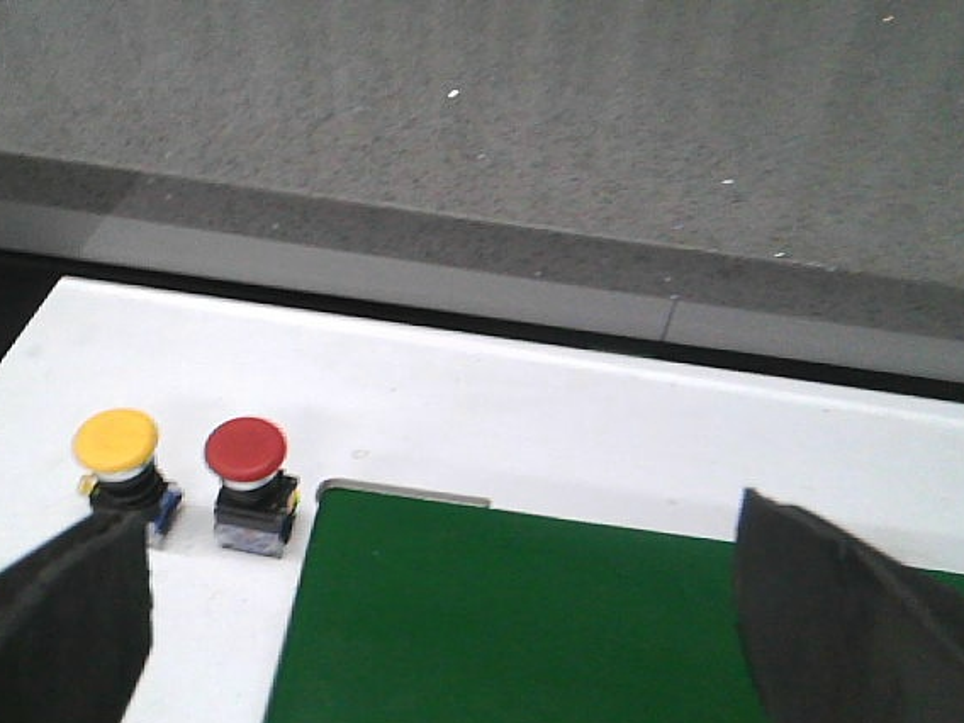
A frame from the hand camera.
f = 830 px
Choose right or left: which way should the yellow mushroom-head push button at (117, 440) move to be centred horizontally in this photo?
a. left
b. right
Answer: b
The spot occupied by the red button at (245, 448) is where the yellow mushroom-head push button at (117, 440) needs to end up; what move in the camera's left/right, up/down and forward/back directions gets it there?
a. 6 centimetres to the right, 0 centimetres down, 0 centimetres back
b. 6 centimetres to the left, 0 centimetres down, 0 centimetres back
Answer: a
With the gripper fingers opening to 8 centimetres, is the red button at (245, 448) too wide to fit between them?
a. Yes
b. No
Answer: b
